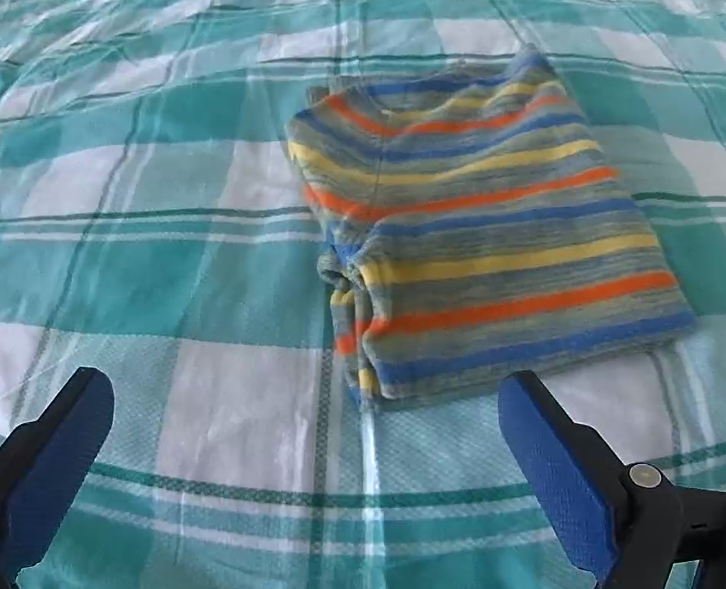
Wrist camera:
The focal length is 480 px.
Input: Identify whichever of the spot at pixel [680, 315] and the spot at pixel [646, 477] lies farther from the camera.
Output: spot at pixel [680, 315]
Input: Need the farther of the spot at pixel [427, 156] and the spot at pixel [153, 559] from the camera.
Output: spot at pixel [427, 156]
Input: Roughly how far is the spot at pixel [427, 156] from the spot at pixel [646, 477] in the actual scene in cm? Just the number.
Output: 25.0
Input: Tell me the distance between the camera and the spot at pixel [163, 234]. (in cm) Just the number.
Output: 27.6
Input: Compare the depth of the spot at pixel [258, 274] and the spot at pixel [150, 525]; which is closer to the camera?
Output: spot at pixel [150, 525]
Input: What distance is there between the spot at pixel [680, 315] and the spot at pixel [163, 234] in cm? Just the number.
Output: 30.7
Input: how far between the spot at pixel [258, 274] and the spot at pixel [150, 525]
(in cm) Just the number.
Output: 14.5
